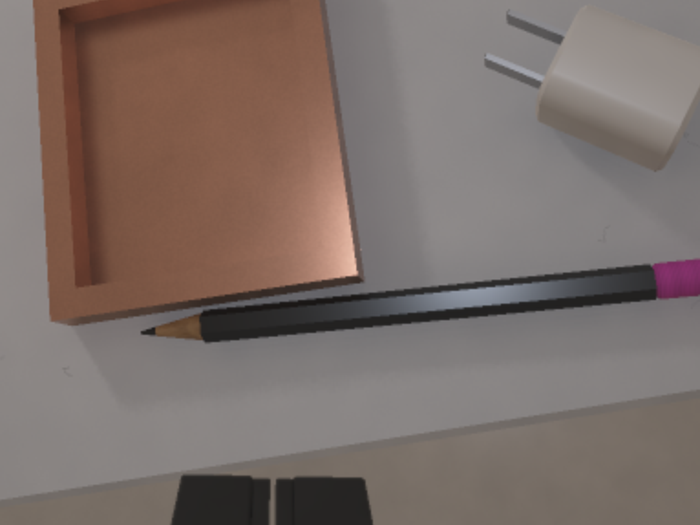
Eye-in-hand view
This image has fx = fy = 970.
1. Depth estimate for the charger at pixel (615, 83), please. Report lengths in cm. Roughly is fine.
Depth: 22cm.
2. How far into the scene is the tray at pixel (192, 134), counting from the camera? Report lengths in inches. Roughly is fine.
Close to 10in.
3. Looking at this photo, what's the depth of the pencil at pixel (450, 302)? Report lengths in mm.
241mm from the camera.
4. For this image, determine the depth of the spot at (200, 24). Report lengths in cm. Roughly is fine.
Its depth is about 27cm.
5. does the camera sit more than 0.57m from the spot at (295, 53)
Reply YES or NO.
NO
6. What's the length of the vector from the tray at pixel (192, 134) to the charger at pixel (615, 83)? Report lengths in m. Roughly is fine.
Roughly 0.11m.
